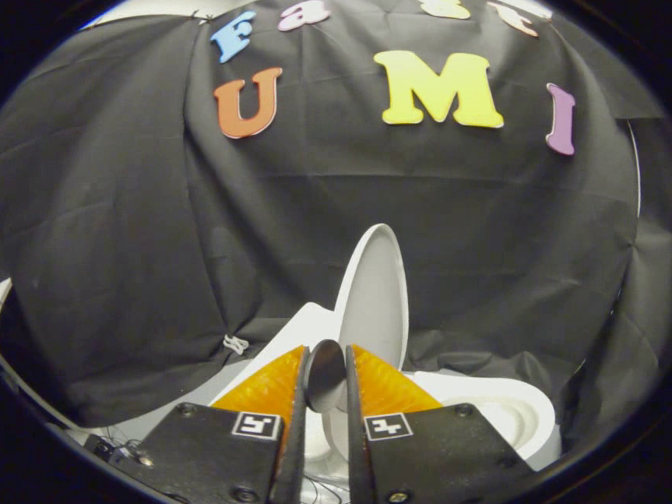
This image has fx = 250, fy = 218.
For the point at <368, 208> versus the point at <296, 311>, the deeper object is the point at <296, 311>.
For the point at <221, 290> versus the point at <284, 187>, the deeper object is the point at <221, 290>.
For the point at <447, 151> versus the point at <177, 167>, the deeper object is the point at <177, 167>.
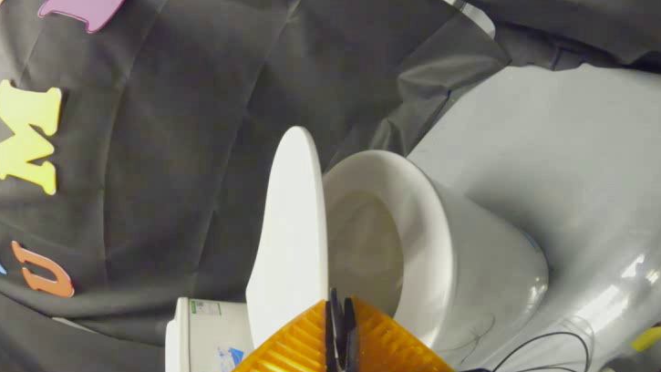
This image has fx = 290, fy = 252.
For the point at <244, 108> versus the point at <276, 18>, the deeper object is the point at <244, 108>.
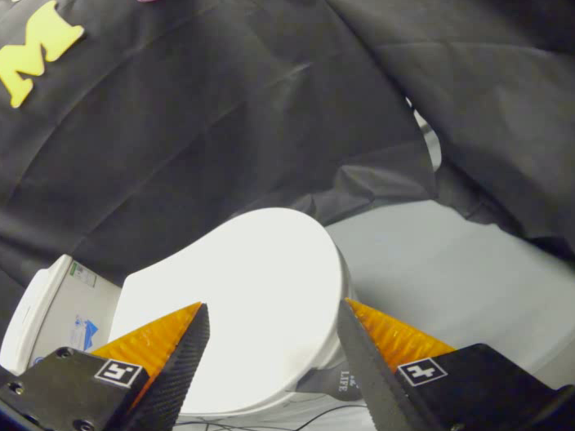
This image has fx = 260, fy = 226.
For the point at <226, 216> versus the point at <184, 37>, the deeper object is the point at <226, 216>.
